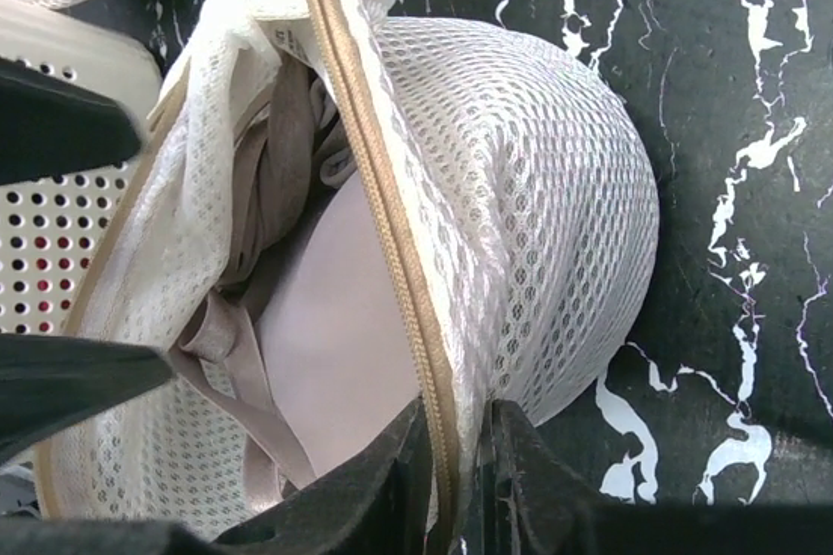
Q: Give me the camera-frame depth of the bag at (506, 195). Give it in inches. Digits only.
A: 5.7
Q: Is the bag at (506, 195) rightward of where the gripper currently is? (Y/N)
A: Y
